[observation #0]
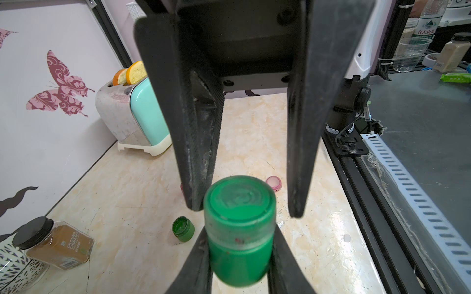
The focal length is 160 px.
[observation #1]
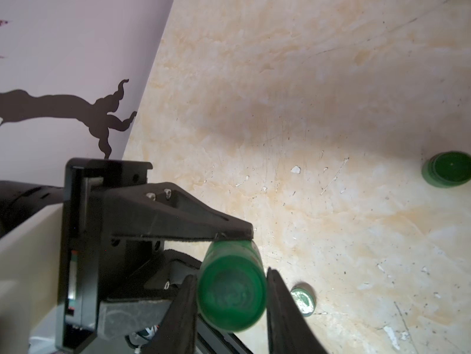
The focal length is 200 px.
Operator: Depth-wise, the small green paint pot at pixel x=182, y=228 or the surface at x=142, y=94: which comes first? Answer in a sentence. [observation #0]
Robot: From the camera's viewpoint, the closer of the small green paint pot at pixel x=182, y=228 and the surface at x=142, y=94 is the small green paint pot at pixel x=182, y=228.
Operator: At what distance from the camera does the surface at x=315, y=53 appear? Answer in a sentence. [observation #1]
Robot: The distance from the camera to the surface at x=315, y=53 is 307 millimetres.
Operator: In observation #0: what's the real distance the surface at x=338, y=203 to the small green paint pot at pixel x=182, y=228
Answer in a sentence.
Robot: In the real scene, the surface at x=338, y=203 and the small green paint pot at pixel x=182, y=228 are separated by 299 millimetres, point to point.
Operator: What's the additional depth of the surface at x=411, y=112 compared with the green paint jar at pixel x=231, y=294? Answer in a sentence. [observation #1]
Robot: The distance from the camera to the surface at x=411, y=112 minus the distance to the green paint jar at pixel x=231, y=294 comes out to 154 millimetres.
